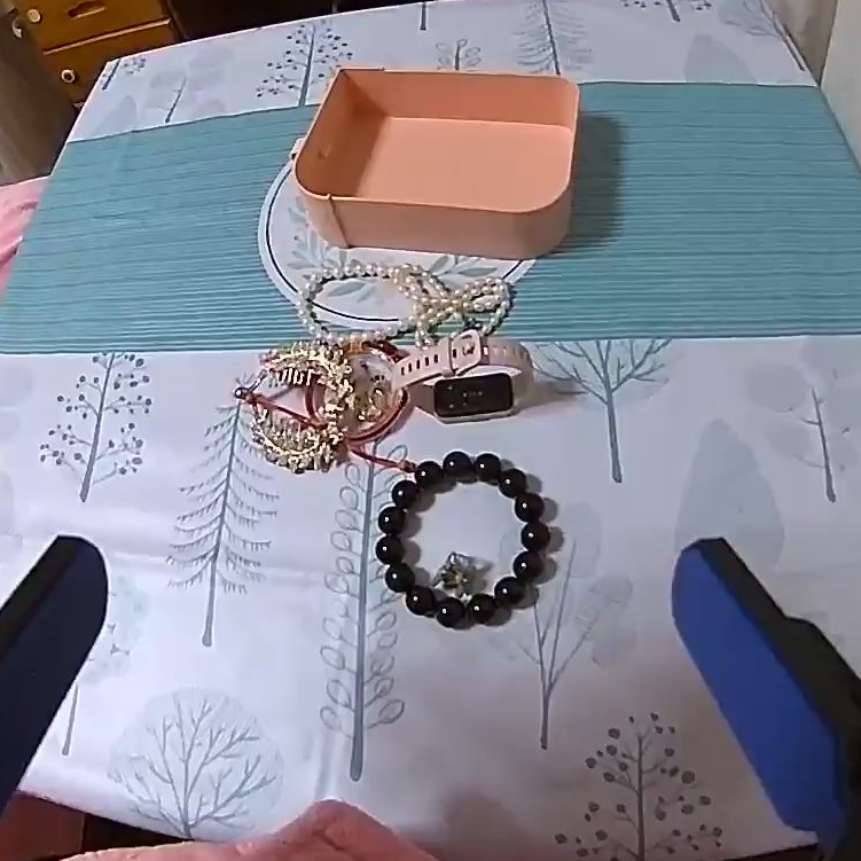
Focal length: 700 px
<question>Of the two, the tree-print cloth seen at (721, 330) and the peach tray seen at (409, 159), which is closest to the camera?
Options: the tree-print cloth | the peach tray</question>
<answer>the tree-print cloth</answer>
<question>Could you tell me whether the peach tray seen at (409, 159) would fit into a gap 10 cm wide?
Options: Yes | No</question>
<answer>No</answer>
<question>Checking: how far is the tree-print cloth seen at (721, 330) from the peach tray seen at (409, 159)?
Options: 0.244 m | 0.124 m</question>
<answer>0.244 m</answer>
